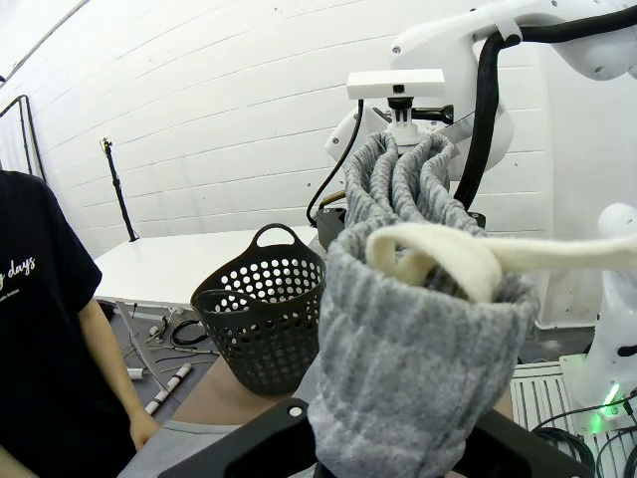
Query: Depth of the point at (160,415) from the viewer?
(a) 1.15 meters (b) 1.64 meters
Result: (b) 1.64 meters
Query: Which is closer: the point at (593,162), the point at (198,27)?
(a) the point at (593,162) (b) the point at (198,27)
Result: (a) the point at (593,162)
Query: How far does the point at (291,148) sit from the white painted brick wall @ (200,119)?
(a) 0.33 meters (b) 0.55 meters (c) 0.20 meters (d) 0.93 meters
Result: (b) 0.55 meters
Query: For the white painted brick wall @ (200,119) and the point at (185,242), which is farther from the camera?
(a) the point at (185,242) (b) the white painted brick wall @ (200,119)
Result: (b) the white painted brick wall @ (200,119)
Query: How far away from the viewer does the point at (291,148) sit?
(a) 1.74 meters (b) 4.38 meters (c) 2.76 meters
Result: (a) 1.74 meters
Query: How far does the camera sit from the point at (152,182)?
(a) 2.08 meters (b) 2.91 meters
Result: (a) 2.08 meters
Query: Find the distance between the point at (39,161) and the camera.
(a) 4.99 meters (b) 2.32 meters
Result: (b) 2.32 meters
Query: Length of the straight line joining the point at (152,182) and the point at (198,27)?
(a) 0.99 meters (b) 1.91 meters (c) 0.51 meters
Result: (a) 0.99 meters
